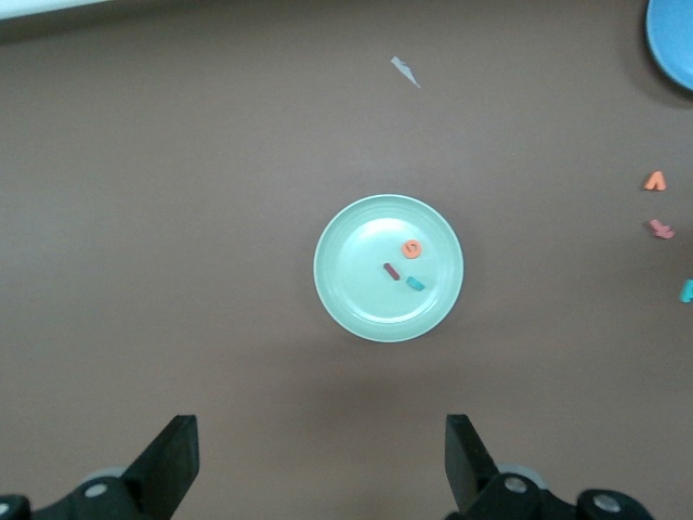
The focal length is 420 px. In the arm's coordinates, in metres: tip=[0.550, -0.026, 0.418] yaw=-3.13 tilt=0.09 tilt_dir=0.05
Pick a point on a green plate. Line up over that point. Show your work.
Green plate: pixel (379, 308)
Where the gripper would land: (370, 281)
Offset right in the picture ≈ 0.012 m
Offset up in the picture ≈ -0.037 m
Picture right, in the arm's axes = (cos(yaw), sin(yaw)) = (cos(-3.13), sin(-3.13)) = (-1.000, -0.012)
Picture up, in the arm's axes = (-sin(yaw), cos(yaw)) = (0.012, -1.000)
Move = offset right * picture right + offset up * picture up = 0.012 * (-1.000, -0.012) + (-0.037) * (0.012, -1.000) = (-0.012, 0.037) m
New position = tip + move = (0.550, -0.026) + (-0.012, 0.037) = (0.538, 0.011) m
Length of the move = sqrt((-0.012)^2 + 0.037^2) = 0.039 m
Lined up to begin with (within 0.02 m)? 0.039 >= 0.02, so no
